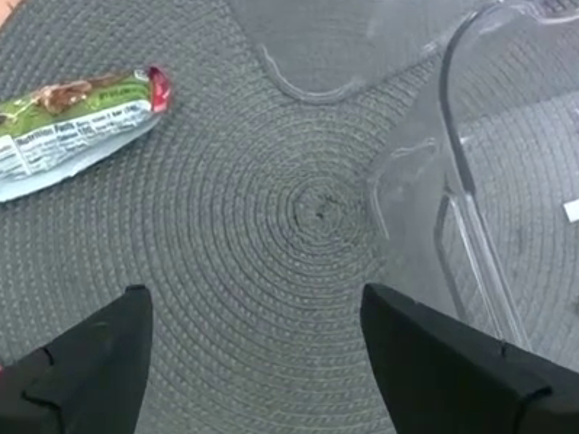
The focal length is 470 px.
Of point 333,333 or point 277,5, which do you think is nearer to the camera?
point 333,333

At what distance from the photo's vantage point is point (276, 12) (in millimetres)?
247

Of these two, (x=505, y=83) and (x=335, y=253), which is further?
(x=505, y=83)

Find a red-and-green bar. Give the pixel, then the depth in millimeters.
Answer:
(39, 131), 203 millimeters

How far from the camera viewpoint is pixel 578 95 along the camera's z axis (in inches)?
10.16

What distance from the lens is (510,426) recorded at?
63 mm

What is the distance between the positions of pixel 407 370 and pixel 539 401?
29mm

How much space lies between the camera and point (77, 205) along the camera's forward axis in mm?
219

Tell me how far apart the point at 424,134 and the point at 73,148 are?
0.170 m

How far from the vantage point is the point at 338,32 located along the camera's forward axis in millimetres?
249

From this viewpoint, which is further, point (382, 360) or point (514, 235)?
point (514, 235)

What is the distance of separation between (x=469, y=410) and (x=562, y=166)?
0.707 ft

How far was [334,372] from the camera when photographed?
223 mm

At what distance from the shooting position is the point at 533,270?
0.792 feet

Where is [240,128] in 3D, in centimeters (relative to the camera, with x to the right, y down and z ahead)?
(-2.5, -4.4, 23.5)

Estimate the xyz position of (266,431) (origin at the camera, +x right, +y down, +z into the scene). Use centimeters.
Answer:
(-1.1, 9.9, 21.6)

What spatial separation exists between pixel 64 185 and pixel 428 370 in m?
0.196

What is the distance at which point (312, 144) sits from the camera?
9.37 inches
